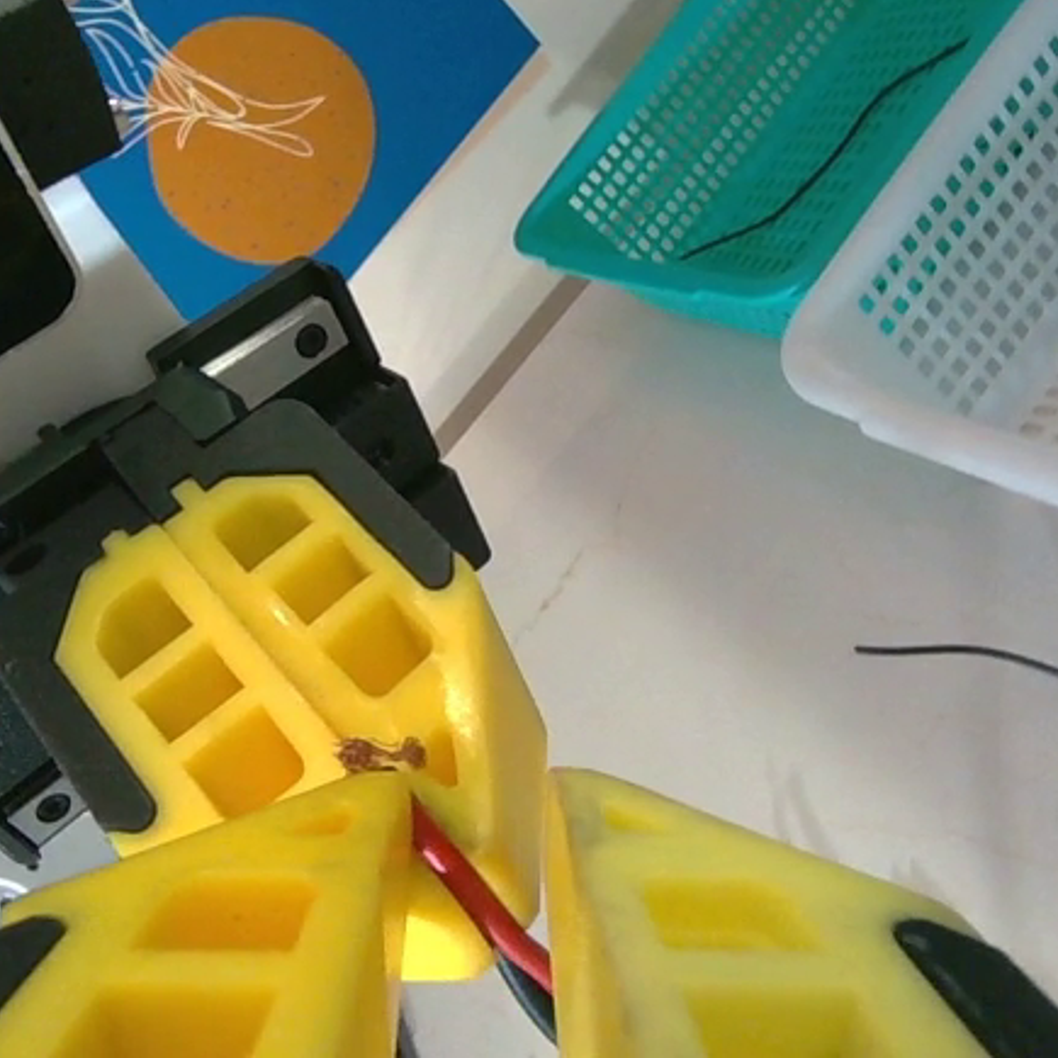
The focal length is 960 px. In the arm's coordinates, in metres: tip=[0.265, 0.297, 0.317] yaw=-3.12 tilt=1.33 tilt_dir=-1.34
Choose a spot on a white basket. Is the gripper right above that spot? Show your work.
White basket: at (974, 329)
Spot straight below the gripper: (500, 828)
Error right in the picture ≈ 0.061 m
Error up in the picture ≈ 0.294 m
Picture right, in the arm's axes = (cos(yaw), sin(yaw)) = (cos(-3.12), sin(-3.12)) = (-1.000, -0.022)
Picture up, in the arm's axes = (-sin(yaw), cos(yaw)) = (0.022, -1.000)
Move = error right × picture right + error up × picture up = 0.061 × (-1.000, -0.022) + 0.294 × (0.022, -1.000) = (-0.055, -0.295) m
Goal = tip + move = (0.265, 0.297) + (-0.055, -0.295) = (0.210, 0.002) m
Length of the move = √((-0.055)² + (-0.295)²) = 0.300 m
Lined up (within 0.02 m)? 0.300 ≥ 0.02, so no
